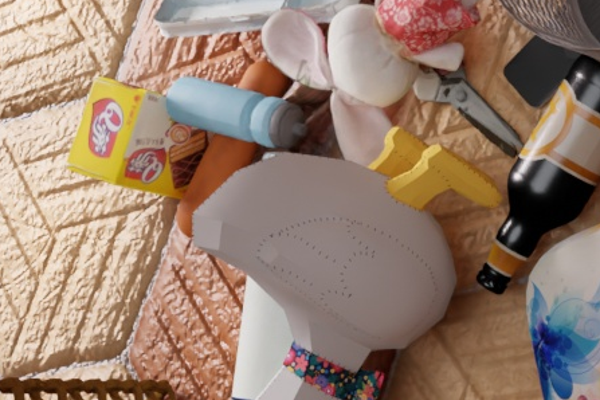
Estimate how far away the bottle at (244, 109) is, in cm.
99.3
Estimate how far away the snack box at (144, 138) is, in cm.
104.8
